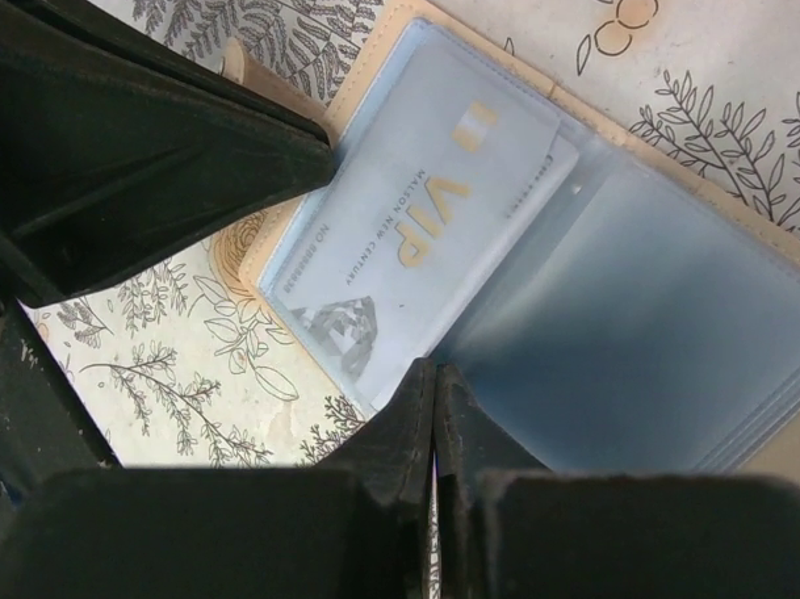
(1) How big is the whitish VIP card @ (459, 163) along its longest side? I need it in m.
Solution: 0.092 m
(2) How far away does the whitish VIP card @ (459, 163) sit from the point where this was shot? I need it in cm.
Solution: 14.5 cm
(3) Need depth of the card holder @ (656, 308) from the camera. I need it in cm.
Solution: 12.4 cm
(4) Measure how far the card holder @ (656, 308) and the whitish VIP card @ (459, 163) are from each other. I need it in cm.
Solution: 6.0 cm
